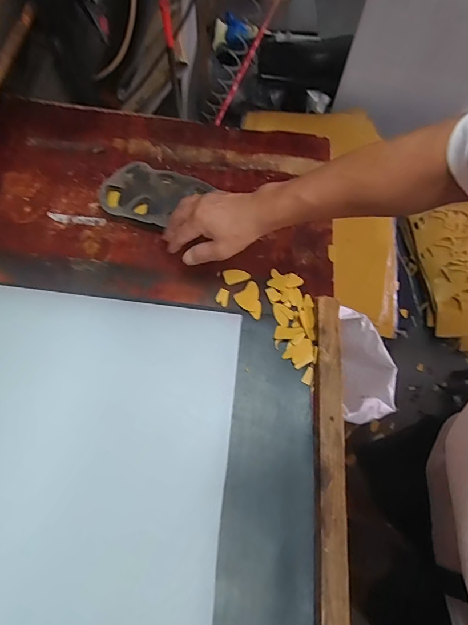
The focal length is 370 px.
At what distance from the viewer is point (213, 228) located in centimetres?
47.3

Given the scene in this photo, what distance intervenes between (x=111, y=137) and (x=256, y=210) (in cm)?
38.3

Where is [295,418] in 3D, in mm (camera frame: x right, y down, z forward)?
(83, 143, 500)

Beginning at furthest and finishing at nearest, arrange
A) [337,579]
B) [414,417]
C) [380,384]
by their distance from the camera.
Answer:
[414,417]
[380,384]
[337,579]

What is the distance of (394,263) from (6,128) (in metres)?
1.141

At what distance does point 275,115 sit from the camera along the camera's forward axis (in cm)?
157.6

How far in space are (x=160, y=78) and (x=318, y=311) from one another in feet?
4.884

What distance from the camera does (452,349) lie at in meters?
1.452

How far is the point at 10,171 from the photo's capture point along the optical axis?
0.623 m

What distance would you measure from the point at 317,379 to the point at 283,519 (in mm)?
181

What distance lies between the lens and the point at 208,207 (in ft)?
1.563

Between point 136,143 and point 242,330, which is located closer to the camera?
point 242,330

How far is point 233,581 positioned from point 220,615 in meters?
0.033

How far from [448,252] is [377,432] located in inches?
29.35

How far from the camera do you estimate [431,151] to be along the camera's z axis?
13.50 inches

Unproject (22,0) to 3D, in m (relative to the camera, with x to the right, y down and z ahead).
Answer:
(-0.399, -0.589, 0.697)

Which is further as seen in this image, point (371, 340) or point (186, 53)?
point (186, 53)

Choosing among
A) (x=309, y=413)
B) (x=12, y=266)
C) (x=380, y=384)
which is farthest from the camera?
(x=380, y=384)

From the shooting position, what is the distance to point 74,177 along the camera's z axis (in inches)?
24.81

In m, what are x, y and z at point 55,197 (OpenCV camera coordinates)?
(-0.295, -0.189, 0.610)

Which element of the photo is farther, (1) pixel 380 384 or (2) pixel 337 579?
(1) pixel 380 384

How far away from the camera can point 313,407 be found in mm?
501

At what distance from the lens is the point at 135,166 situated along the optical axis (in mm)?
616
